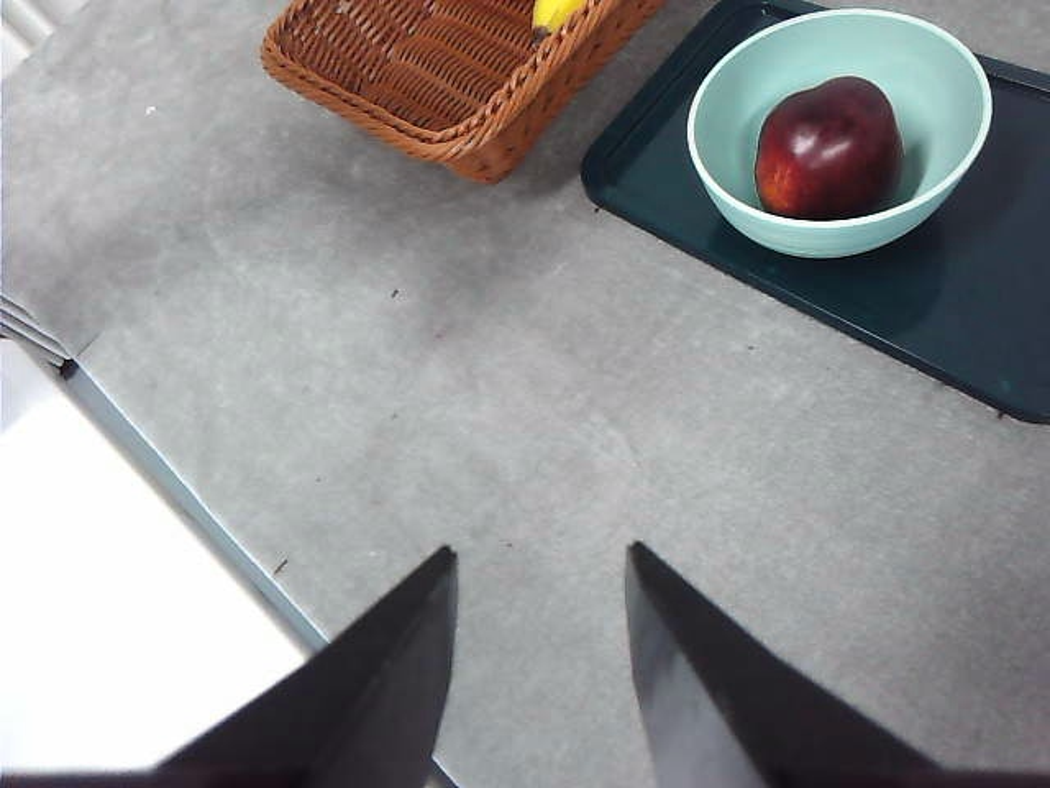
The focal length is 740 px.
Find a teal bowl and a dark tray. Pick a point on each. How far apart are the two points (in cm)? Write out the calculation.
Teal bowl: at (931, 77), depth ≈ 32.6 cm
Dark tray: at (949, 299), depth ≈ 32.3 cm
Gap in the image plane ≈ 9.8 cm
Depth gap = 32.6 - 32.3 = 0.3 cm
Distance = √(gap in the image plane² + depth gap²) = √(9.8² + 0.3²) = 9.8 cm
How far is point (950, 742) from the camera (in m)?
0.26
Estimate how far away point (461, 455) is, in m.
0.36
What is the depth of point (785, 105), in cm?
32.3
